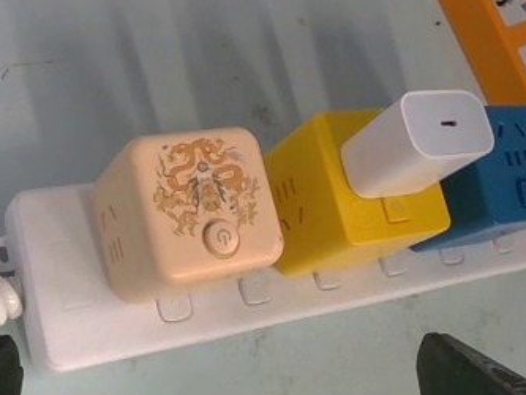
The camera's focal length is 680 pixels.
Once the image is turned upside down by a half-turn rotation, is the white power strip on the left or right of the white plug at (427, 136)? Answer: right
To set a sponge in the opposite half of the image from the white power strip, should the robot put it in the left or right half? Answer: right
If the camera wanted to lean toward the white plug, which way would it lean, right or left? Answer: right
